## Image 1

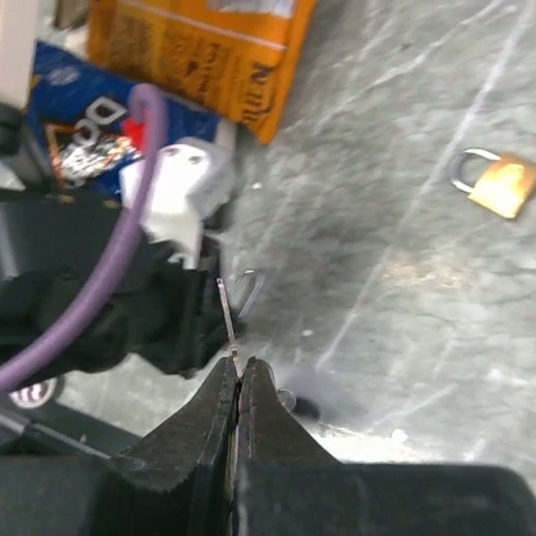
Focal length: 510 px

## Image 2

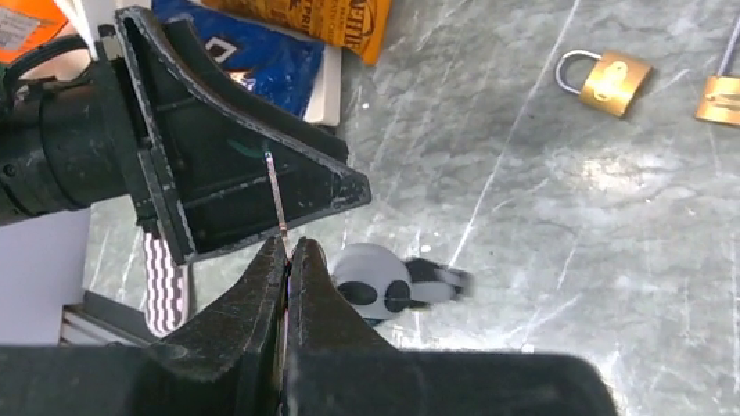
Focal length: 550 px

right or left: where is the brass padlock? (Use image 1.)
right
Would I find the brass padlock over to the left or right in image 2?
right
